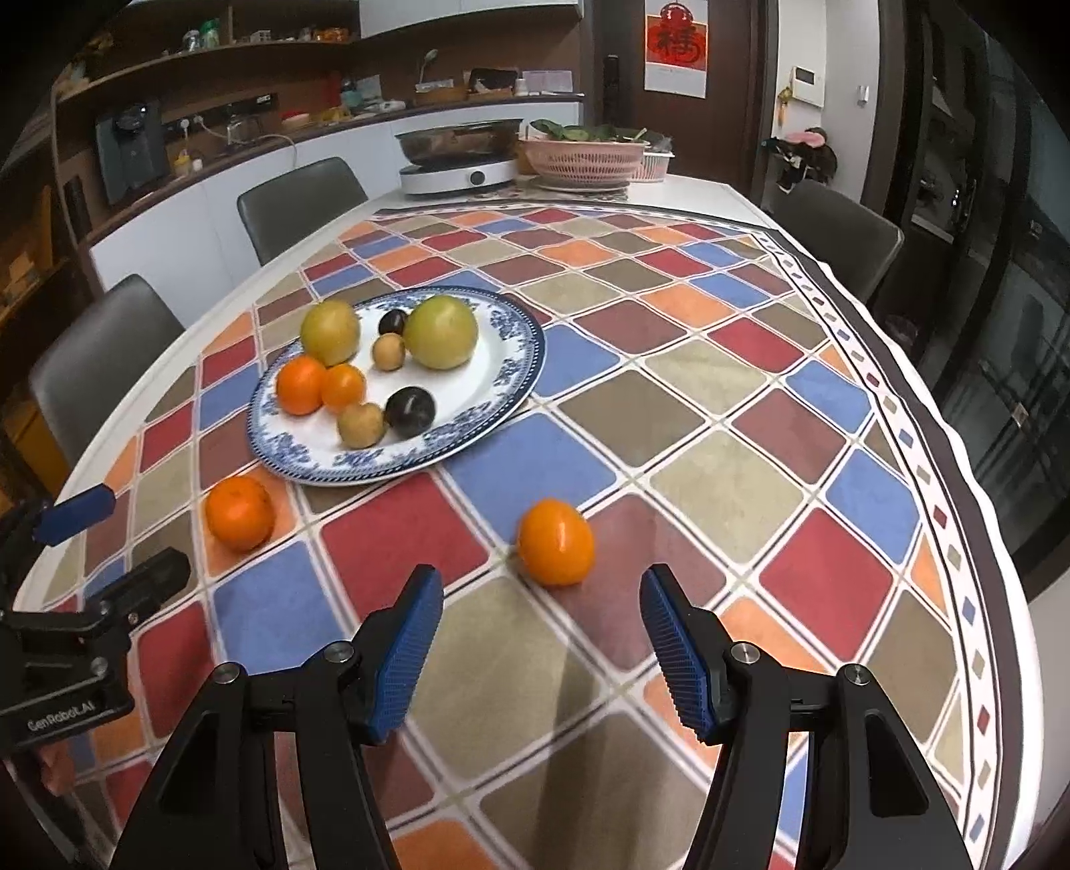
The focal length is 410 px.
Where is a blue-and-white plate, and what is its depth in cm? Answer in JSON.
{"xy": [515, 375], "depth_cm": 24.7}
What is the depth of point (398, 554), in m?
0.182
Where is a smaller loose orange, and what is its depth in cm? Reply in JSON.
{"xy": [555, 542], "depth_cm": 15.6}
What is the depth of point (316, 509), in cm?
19.9
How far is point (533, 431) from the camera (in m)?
0.232
